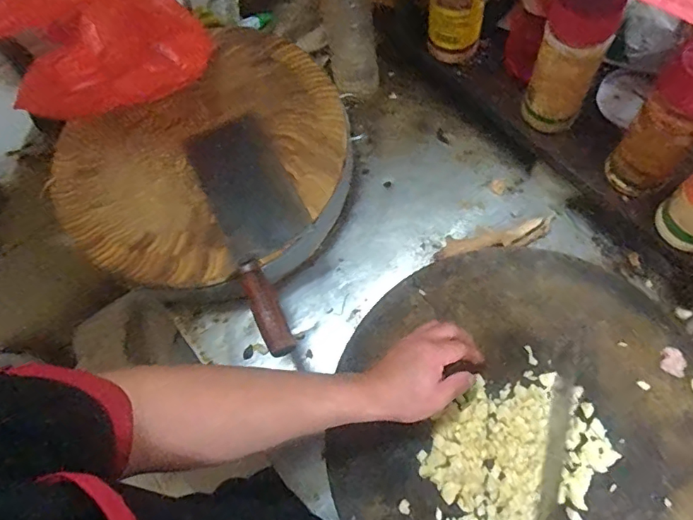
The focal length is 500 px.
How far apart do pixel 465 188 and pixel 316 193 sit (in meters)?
0.204

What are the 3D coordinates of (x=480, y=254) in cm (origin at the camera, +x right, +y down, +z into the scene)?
(15.8, -0.6, 58.8)

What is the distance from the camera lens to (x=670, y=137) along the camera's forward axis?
469mm

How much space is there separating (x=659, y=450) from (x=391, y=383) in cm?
28.2

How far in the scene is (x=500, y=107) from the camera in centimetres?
68.6

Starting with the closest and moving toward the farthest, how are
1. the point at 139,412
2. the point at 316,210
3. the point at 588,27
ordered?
1. the point at 139,412
2. the point at 588,27
3. the point at 316,210

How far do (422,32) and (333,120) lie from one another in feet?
0.584

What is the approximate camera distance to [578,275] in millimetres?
565

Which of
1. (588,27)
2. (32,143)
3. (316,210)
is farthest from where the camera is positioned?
(32,143)

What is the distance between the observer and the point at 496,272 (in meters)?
0.579

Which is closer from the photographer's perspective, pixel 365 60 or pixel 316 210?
pixel 316 210

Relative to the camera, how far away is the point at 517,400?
0.522 m

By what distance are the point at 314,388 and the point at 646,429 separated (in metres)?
0.342

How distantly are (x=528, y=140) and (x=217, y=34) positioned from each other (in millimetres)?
465

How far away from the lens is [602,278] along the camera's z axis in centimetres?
55.8

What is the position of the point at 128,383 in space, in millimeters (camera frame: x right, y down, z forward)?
(-160, 91, 374)

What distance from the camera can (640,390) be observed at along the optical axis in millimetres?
515

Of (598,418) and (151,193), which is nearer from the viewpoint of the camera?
(598,418)

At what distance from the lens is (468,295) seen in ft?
1.888

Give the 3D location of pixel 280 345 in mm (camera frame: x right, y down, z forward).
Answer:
(-68, 88, 525)

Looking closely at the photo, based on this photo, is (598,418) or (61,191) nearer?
(598,418)

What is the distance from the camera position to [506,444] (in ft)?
1.646

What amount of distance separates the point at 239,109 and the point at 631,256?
528mm
